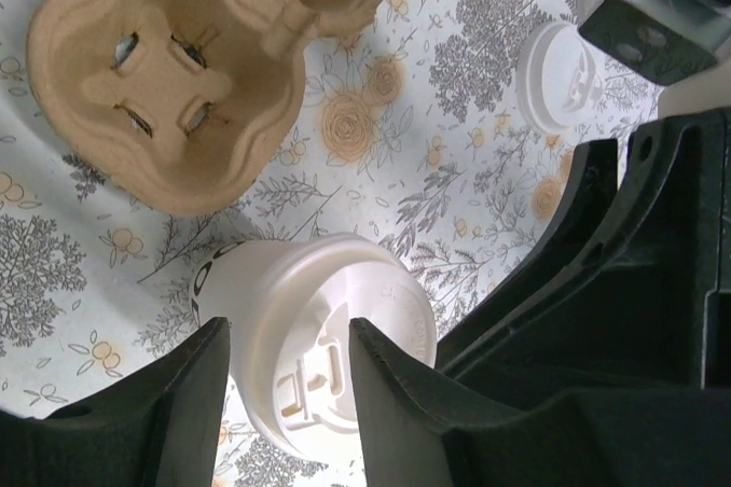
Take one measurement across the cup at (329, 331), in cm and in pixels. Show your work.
Actual size ≈ 7.6 cm
Edge pixels: (235, 382), (418, 285)
Size in pixels = sqrt((418 - 235)^2 + (382 - 285)^2) = 207 px
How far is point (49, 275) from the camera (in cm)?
22.7
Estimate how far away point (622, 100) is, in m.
0.440
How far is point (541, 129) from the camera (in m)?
0.383
